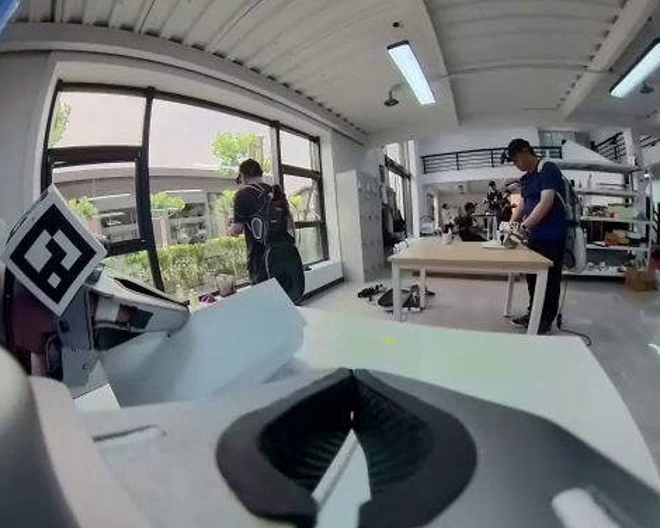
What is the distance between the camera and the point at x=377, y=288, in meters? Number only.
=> 2.953
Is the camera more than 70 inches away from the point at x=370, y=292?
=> yes
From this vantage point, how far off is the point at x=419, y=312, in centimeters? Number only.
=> 216.1
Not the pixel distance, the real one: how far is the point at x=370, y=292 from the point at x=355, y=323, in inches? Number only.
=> 95.7
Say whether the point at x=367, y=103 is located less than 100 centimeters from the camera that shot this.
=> no
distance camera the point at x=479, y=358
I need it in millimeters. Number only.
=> 302
